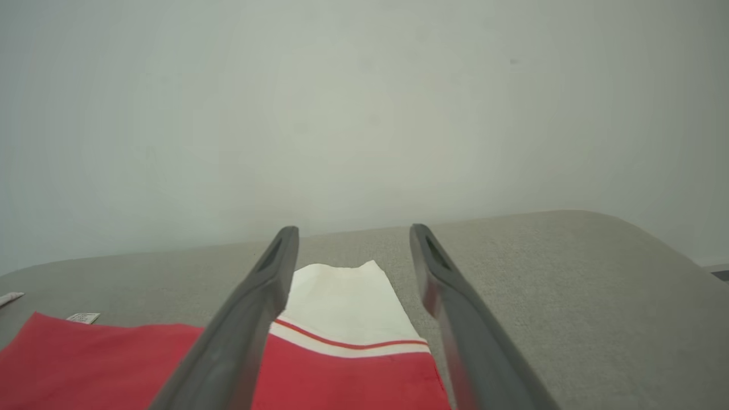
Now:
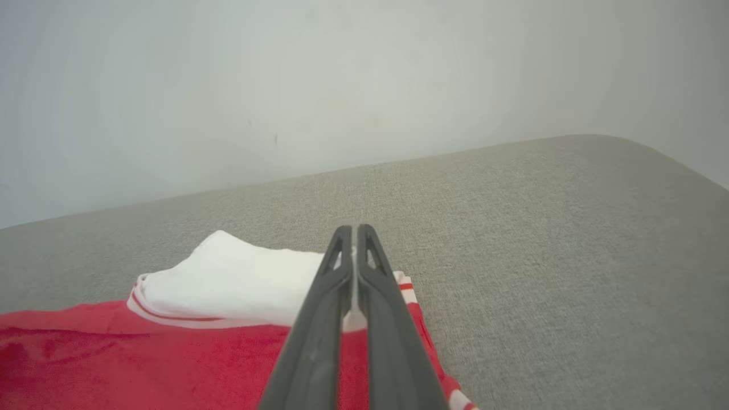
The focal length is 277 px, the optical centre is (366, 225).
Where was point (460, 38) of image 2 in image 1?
[465, 128]
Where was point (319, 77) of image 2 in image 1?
[348, 153]
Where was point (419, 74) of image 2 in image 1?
[431, 154]
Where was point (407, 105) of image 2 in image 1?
[420, 177]
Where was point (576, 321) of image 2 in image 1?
[554, 373]
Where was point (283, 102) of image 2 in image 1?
[316, 171]
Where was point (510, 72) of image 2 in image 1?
[508, 155]
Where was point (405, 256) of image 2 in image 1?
[417, 312]
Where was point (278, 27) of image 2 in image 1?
[318, 115]
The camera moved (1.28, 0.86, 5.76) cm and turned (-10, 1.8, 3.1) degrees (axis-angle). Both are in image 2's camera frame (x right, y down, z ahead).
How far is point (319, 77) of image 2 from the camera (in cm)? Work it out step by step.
In image 1: (348, 153)
Lens distortion: small
Without the rotation = (348, 153) rotated by (10, -1.8, -3.1) degrees = (332, 100)
Shift in y = 100 - 77 = 23 px
Pixels from centre = 100 - 225 = -125 px
Depth = (focal length * move down - pixels from centre * move ahead) / shift = (277 * 0.86 - (-125) * 5.76) / 23 = (238.22 - (-720)) / 23 = 958.22 / 23 = 41.7 cm
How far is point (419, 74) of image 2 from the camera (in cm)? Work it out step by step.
In image 1: (431, 154)
Lens distortion: small
Without the rotation = (431, 154) rotated by (10, -1.8, -3.1) degrees = (420, 97)
Shift in y = 97 - 74 = 23 px
Pixels from centre = 97 - 225 = -128 px
Depth = (focal length * move down - pixels from centre * move ahead) / shift = (277 * 0.86 - (-128) * 5.76) / 23 = (238.22 - (-737.28)) / 23 = 975.5 / 23 = 42.4 cm
